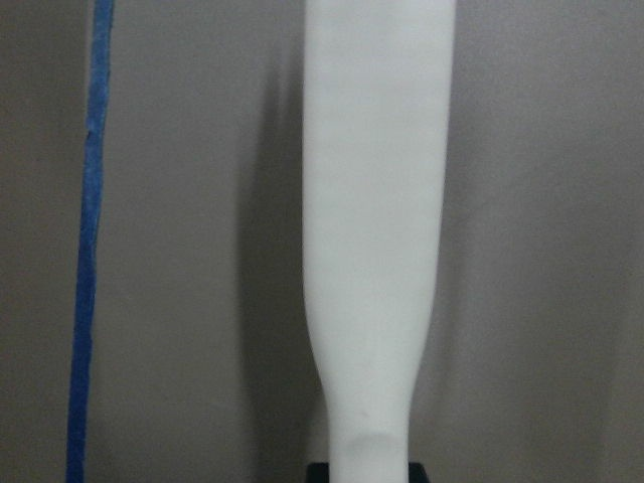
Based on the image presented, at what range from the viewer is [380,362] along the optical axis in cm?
11.8

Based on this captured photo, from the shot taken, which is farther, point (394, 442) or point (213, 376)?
point (213, 376)

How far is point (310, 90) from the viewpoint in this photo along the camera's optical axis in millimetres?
117

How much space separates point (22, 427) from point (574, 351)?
0.283m

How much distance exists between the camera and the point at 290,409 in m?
0.236

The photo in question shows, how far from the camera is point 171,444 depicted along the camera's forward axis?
9.40 inches

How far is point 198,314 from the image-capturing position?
23.4 cm

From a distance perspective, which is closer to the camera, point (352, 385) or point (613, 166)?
point (352, 385)

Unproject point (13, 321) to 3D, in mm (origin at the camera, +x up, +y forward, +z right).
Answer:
(-41, 235, -157)

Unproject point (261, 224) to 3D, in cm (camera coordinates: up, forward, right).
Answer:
(0.7, 22.9, -3.1)

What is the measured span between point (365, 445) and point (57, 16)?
9.29 inches

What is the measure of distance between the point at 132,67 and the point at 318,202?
16.0 cm

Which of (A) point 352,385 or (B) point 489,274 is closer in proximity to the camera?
(A) point 352,385

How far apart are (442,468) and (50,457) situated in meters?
0.202

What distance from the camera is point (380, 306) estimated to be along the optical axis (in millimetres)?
117

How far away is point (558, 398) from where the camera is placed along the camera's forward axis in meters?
0.233

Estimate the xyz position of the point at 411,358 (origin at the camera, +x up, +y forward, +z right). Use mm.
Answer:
(-30, 119, 22)

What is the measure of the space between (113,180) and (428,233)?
0.173 metres

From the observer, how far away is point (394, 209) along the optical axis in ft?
0.376

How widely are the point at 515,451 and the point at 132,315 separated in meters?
0.206

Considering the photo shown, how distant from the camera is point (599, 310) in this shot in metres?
0.230
